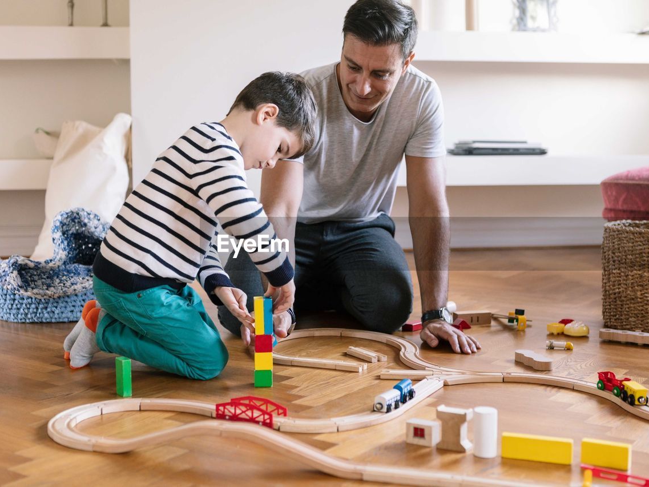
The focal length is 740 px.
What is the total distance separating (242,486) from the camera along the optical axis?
3.21 ft

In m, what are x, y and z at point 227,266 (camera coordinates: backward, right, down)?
(-1.92, -0.25, 0.06)

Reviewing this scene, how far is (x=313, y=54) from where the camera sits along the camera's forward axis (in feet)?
9.85

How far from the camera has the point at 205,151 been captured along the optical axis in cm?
140

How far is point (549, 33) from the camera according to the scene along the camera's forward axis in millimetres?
3188

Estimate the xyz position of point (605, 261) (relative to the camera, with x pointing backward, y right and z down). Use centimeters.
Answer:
(-196, 74, 5)

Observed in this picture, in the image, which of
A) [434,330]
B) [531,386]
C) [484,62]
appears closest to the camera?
[531,386]

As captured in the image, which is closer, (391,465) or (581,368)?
(391,465)

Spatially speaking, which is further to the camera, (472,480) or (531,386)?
(531,386)

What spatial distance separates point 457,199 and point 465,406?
2215 mm

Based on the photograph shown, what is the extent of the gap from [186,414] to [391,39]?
0.90 metres

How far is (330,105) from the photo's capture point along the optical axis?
1.85 meters

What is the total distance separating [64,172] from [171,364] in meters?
1.63

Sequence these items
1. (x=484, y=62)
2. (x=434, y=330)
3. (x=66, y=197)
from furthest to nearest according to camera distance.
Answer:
(x=484, y=62), (x=66, y=197), (x=434, y=330)

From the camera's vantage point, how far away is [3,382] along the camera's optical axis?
4.75ft

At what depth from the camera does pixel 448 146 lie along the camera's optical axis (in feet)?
11.0

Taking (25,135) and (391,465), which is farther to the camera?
(25,135)

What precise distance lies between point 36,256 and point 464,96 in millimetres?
1958

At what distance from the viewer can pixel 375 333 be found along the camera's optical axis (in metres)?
1.84

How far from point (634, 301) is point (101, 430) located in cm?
136

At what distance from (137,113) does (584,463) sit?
237 centimetres

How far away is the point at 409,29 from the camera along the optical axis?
5.40 feet

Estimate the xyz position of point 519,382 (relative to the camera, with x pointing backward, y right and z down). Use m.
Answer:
(-1.45, 0.38, 0.27)
